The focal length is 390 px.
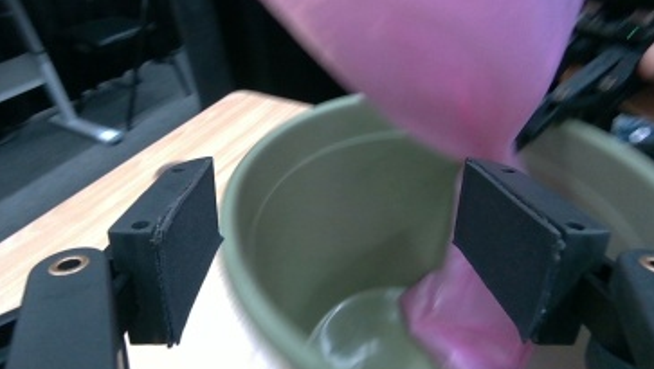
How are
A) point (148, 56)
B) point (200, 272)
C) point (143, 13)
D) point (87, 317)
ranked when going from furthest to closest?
point (148, 56)
point (143, 13)
point (200, 272)
point (87, 317)

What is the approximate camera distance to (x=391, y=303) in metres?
0.365

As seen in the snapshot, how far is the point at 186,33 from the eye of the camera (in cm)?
144.6

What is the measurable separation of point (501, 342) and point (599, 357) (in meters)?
0.256

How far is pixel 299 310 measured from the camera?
1.037ft

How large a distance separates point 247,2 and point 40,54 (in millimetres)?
1102

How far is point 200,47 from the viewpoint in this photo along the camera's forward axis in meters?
1.484

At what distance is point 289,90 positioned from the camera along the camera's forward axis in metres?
1.484

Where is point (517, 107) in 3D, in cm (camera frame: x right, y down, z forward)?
(9.2, -3.8, 19.3)

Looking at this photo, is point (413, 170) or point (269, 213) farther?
point (413, 170)

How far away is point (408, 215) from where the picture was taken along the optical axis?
1.067ft

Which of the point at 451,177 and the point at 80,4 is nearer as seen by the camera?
the point at 451,177

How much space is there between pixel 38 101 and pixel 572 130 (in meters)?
2.421

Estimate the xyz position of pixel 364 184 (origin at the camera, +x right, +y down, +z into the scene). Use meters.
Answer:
(0.028, 0.000, 0.301)

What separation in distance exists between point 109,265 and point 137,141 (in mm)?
1961

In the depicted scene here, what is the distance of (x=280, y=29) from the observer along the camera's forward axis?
1.351 m

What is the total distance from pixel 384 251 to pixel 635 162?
18.7 cm

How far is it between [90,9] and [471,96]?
2.377 metres

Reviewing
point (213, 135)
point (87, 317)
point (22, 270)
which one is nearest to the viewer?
point (87, 317)

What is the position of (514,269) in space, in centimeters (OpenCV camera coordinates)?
(3.9, 1.8, 8.3)

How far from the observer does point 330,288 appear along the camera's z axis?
0.341 metres

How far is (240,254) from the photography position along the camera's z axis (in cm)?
19.1

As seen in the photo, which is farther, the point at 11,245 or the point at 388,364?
the point at 11,245
